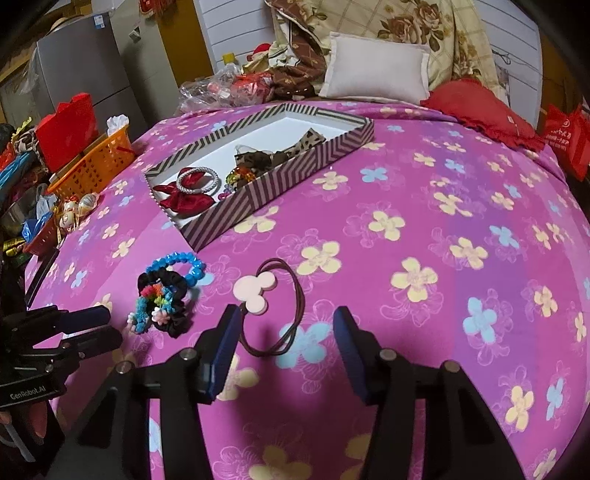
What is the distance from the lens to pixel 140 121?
3.552 feet

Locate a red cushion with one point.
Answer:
[479,107]

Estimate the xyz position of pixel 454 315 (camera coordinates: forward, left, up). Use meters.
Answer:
(0.132, -0.130, -0.048)

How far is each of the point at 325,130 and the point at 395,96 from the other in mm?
476

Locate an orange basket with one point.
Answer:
[96,166]

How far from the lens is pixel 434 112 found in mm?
379

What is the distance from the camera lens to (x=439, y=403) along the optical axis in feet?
0.167

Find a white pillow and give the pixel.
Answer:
(376,70)

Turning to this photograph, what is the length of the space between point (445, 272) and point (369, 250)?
73 mm

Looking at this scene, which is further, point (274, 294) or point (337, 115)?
point (337, 115)

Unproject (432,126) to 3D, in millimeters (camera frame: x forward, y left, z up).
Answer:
(355, -319, 272)

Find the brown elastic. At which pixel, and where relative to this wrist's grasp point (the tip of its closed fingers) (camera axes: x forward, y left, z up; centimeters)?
(295, 295), offset (4.3, -0.7, 0.3)

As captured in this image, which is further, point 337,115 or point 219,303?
point 337,115

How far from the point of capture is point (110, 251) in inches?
10.37

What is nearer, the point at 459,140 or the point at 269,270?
the point at 269,270

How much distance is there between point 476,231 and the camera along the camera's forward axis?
0.572 feet

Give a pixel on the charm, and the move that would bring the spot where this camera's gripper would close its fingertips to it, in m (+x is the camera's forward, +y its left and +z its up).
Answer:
(254, 290), offset (0.045, 0.024, 0.007)

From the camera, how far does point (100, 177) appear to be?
18.01 inches

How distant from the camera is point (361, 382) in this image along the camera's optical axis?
69 mm

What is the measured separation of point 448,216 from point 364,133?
18.5cm

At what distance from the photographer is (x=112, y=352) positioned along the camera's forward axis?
15.9 cm

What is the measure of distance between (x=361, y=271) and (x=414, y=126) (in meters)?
0.389
